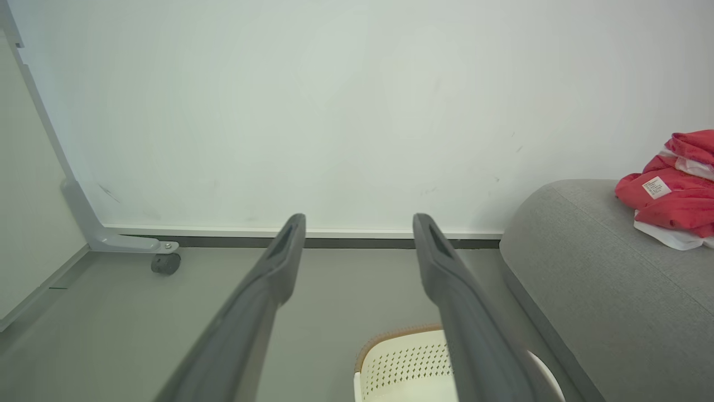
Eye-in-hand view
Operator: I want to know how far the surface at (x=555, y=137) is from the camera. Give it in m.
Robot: 0.722 m
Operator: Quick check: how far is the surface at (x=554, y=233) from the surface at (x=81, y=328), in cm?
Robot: 103.0 cm
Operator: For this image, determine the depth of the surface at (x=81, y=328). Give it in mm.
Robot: 540 mm
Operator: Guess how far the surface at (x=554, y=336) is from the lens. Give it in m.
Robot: 0.563 m
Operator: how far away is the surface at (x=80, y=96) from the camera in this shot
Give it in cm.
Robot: 52.1 cm
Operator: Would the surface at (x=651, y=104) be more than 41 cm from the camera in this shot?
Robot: Yes
